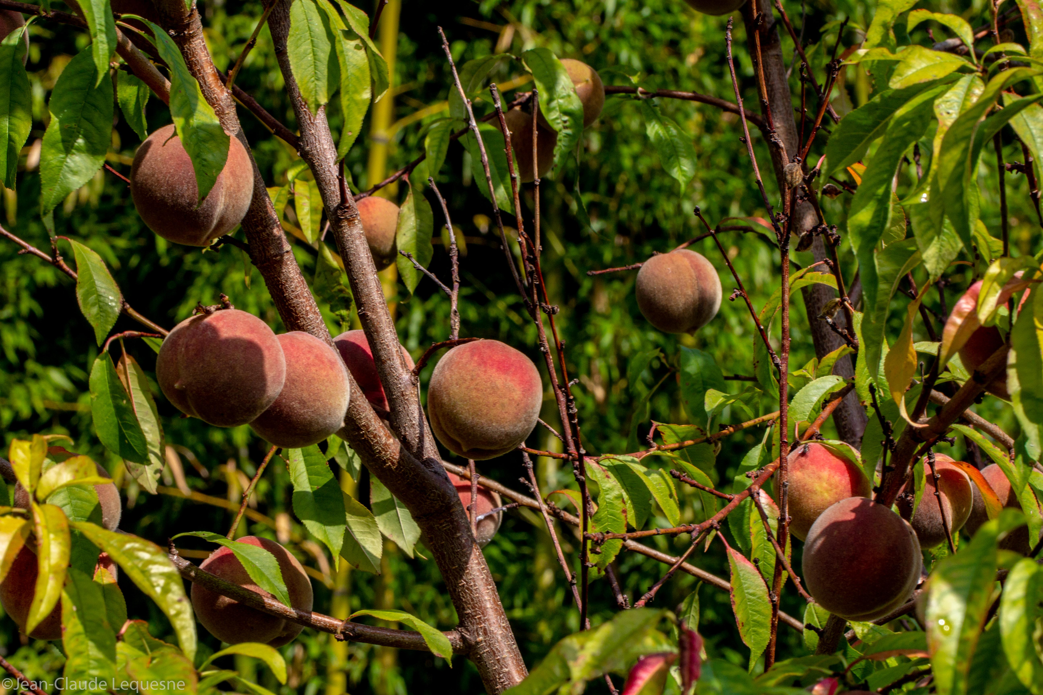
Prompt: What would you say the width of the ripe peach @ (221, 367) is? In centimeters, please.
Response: 6.5 centimeters.

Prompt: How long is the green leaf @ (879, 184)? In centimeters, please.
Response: 13.5 centimeters.

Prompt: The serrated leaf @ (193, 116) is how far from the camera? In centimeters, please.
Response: 62.5 centimeters.

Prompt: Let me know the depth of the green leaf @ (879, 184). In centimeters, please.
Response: 59.0 centimeters.

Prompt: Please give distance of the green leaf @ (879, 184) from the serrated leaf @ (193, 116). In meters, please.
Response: 0.336 meters.

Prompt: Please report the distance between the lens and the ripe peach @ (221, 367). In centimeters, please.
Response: 68.6 centimeters.

